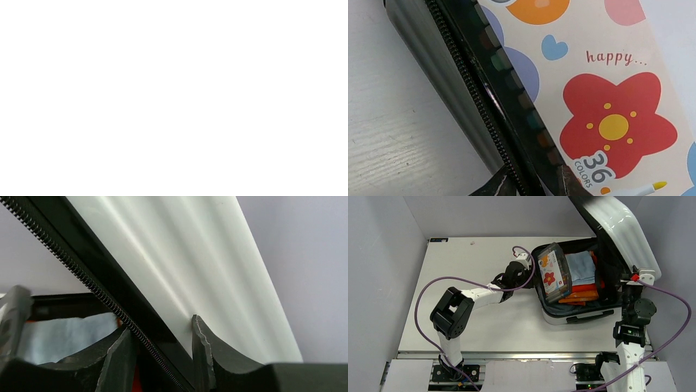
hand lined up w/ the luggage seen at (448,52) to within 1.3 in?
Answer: no
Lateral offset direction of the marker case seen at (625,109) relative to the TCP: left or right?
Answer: right
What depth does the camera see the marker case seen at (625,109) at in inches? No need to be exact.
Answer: 6 in
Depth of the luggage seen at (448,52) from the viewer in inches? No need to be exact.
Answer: 5 in
